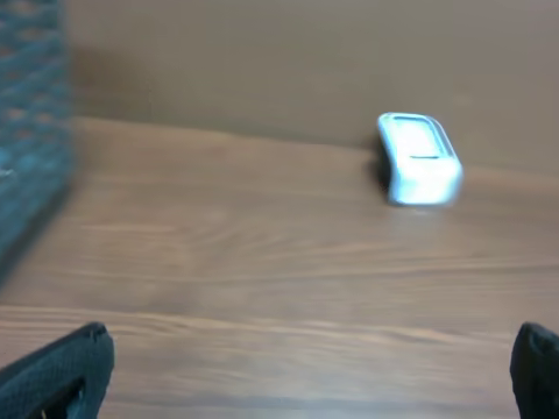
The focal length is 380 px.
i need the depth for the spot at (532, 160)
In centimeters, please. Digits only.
66.5
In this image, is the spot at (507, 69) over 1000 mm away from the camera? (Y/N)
N
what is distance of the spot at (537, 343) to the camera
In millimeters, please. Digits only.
77
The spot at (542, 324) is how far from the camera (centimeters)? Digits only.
37.5
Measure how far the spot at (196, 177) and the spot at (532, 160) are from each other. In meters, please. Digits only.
0.599
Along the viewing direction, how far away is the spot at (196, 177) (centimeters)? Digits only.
52.5
